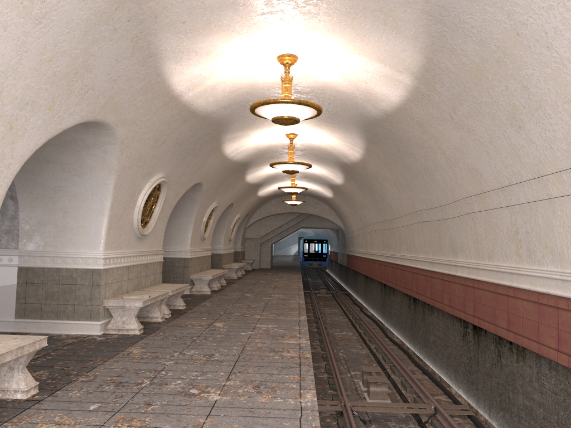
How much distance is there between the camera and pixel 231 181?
14847 mm

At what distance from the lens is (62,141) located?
22.1 feet

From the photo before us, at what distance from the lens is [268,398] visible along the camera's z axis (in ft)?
14.9

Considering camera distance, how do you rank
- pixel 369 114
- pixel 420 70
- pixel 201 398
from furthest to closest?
pixel 369 114
pixel 420 70
pixel 201 398

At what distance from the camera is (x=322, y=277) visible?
1436 inches

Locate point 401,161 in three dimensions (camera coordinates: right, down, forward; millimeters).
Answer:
(2230, -1011, 9486)

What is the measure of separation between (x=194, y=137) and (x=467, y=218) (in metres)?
4.94

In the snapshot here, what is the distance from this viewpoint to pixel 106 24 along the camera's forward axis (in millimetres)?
4626

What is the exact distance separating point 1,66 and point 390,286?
38.7 ft

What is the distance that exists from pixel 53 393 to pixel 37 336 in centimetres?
54

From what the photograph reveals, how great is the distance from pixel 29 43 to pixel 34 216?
13.2 feet

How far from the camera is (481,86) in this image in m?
5.21

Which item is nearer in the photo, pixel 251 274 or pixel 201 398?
pixel 201 398

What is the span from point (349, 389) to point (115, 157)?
5346mm

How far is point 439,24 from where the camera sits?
4.83 meters

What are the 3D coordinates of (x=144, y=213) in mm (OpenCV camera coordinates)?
(-2578, -5, 9054)

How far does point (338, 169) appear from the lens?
48.3ft

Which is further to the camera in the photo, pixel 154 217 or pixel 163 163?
pixel 154 217

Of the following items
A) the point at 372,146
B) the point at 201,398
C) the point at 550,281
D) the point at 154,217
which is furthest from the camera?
the point at 372,146

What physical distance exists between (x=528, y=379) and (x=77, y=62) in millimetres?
6061

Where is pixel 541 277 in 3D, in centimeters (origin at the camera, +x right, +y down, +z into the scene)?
(277, 69, 535)

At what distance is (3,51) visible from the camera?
392cm

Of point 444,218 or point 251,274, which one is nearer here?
point 444,218
